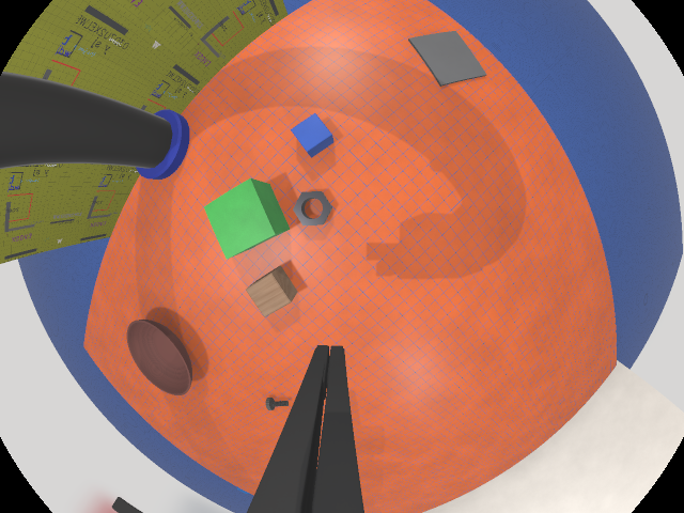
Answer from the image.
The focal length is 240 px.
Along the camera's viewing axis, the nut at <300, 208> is 22.2 cm out.
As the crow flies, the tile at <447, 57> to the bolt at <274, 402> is 49.1 cm.
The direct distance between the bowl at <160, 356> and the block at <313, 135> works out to 38.3 cm.
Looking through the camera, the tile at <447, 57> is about 19.4 cm away.
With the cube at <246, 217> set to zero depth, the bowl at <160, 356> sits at 9.3 cm.
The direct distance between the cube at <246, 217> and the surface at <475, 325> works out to 28.1 cm.
